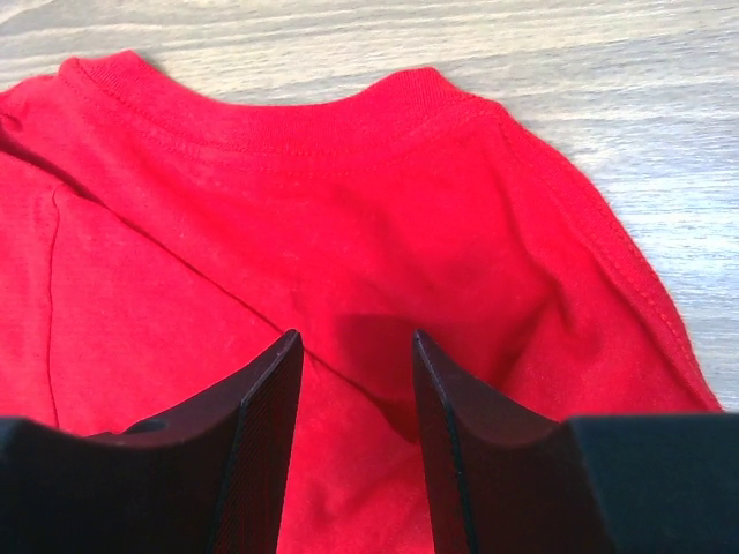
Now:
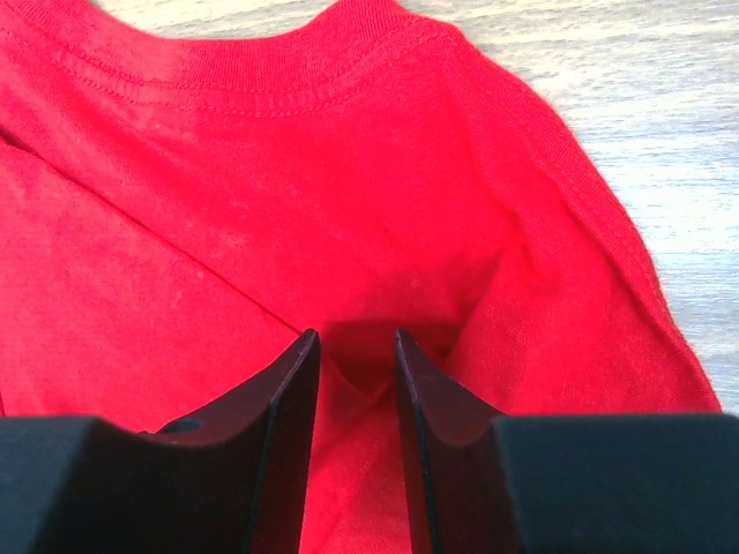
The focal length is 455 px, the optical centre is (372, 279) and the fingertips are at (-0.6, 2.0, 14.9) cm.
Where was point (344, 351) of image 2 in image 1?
[389, 399]
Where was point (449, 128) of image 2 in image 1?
[493, 196]
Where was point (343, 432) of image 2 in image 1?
[385, 476]
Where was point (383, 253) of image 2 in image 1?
[427, 307]
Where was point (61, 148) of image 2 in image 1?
[127, 201]
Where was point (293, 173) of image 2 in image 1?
[343, 229]
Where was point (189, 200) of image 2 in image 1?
[245, 251]
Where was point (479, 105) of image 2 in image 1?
[521, 177]
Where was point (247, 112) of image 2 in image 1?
[302, 173]
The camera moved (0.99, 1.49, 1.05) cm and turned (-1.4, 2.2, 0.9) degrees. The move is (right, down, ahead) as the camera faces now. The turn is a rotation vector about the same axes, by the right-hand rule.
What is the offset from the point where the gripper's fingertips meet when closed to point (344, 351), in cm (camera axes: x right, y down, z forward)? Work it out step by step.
Same point in image 1: (389, 399)
Lens distortion: small
Corrected for the turn = (389, 399) rotated by (1.4, -2.2, -0.9) degrees = (373, 387)
Parallax in y = 387 - 351 = 36 px
Pixels from centre = 387 - 279 = 108 px
Depth = (focal length · move down - pixels from centre · move ahead) / parallax = (455 · 1.49 - 108 · 1.05) / 36 = (677.95 - 113.4) / 36 = 564.55 / 36 = 15.7 cm
Right of the camera = (x - centre x) · depth / focal length = (344 - 372) · 15.7 / 455 = -1.0 cm
Down from the camera = (y - centre y) · depth / focal length = (351 - 279) · 15.7 / 455 = 2.5 cm
From the fingertips = (right, down, depth) - fingertips = (-1.0, 2.5, 15.7) - (-0.6, 2.0, 14.9) = (-0.4, 0.5, 0.8) cm
Is that point where the fingertips would close? yes
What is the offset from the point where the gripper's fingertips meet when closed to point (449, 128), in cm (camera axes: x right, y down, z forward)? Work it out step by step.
Same point in image 1: (493, 196)
Lens distortion: small
Corrected for the turn = (493, 196) rotated by (1.4, -2.2, -0.9) degrees = (474, 184)
Parallax in y = 184 - 128 = 56 px
Pixels from centre = 184 - 279 = -95 px
Depth = (focal length · move down - pixels from centre · move ahead) / parallax = (455 · 1.49 - (-95) · 1.05) / 56 = (677.95 - (-99.75)) / 56 = 777.7 / 56 = 13.9 cm
Right of the camera = (x - centre x) · depth / focal length = (449 - 372) · 13.9 / 455 = 2.4 cm
Down from the camera = (y - centre y) · depth / focal length = (128 - 279) · 13.9 / 455 = -4.6 cm
From the fingertips = (right, down, depth) - fingertips = (2.4, -4.6, 13.9) - (-0.6, 2.0, 14.9) = (3.0, -6.6, -1.0) cm
Is that point where the fingertips would close? no
